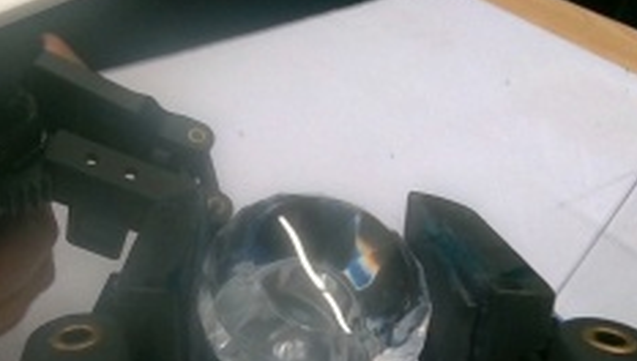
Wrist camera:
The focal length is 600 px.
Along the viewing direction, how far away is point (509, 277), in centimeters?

7.9

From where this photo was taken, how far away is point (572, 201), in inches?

13.0

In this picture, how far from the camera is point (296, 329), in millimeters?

84

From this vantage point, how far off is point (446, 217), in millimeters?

96

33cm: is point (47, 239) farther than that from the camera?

No.

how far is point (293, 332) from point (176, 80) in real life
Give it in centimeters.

37.5

